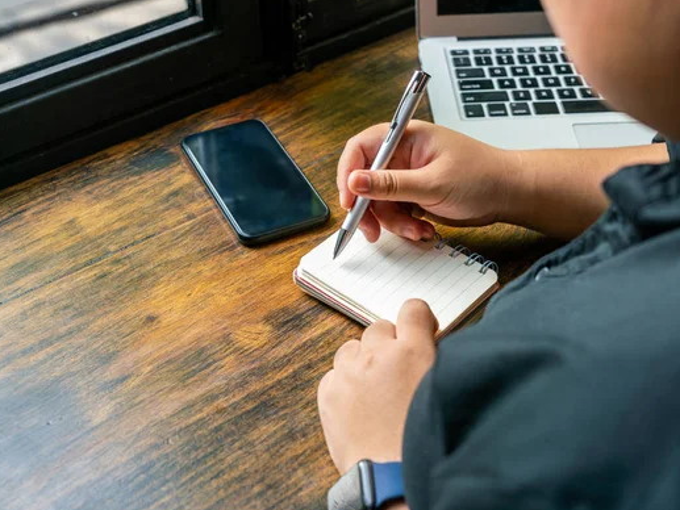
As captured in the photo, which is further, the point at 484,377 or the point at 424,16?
the point at 424,16

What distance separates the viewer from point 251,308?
0.82m

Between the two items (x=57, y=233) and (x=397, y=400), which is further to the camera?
(x=57, y=233)

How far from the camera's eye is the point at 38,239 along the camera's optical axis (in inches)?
35.2

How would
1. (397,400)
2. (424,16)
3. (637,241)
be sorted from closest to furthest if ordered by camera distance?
(637,241) < (397,400) < (424,16)

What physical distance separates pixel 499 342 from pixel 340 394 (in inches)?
9.8

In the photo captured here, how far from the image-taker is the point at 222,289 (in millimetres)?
841

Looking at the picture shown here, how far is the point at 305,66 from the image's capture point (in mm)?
1169

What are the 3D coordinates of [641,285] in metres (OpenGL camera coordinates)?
(0.17, -0.02, -0.45)

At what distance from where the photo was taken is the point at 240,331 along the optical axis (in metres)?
0.80

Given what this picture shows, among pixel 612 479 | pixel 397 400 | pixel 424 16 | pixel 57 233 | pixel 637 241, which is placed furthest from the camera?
pixel 424 16

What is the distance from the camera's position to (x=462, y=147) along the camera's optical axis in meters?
0.87

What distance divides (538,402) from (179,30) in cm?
75

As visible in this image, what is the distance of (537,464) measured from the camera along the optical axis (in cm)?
45

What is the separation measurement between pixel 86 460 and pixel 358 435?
0.22 metres

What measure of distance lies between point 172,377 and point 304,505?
179mm

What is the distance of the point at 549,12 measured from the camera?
0.52m

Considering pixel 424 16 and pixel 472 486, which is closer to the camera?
pixel 472 486

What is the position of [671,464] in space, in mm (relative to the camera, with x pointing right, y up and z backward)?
(169, -107, -418)

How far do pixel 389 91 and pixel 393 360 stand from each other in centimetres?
53

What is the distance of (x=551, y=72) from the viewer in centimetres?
111

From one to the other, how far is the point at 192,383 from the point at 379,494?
0.69ft

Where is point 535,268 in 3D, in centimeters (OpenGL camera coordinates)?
(15, -1, -62)
